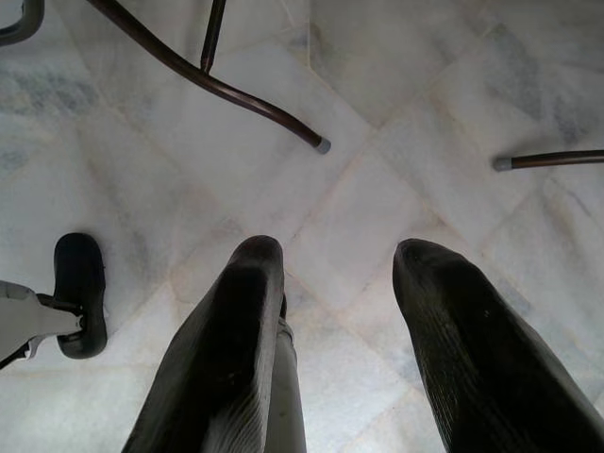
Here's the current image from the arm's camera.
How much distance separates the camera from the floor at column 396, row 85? 71.0 cm
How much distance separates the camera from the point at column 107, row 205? 64.3 cm
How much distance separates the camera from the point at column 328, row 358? 64.5 cm
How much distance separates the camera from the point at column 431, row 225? 68.2 cm
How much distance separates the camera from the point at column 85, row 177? 64.5 cm
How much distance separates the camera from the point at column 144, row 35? 45.2 cm
